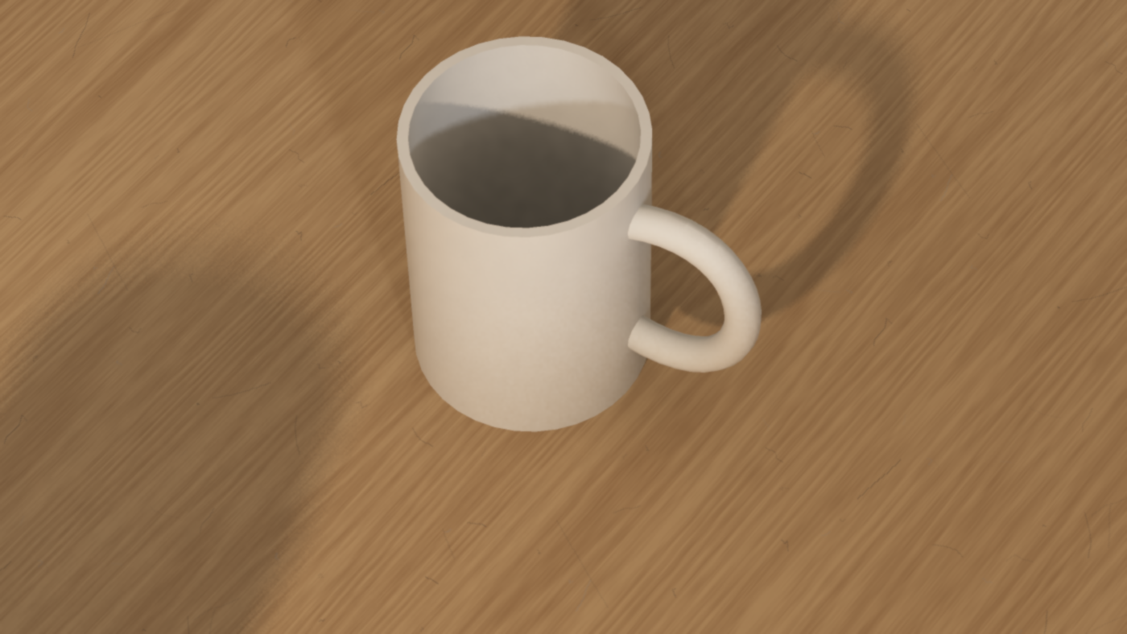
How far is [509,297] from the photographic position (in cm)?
90.9

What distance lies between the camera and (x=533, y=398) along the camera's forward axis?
3.109 feet

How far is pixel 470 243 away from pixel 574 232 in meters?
0.028

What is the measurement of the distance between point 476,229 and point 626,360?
0.280 feet

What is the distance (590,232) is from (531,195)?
87mm

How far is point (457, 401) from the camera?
961 millimetres

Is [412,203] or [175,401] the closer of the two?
[412,203]

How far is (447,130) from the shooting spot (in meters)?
0.939

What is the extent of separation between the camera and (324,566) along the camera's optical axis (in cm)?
93.7

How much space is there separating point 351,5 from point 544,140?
4.78 inches

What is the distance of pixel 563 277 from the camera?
90.4 cm

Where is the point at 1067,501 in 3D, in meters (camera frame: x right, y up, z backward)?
(0.138, -0.051, -0.945)

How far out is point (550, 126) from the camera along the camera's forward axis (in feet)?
3.121

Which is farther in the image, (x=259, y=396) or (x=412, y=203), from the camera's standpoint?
(x=259, y=396)

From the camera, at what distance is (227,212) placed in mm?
1007

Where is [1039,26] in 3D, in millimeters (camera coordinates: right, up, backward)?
(144, 88, -1043)
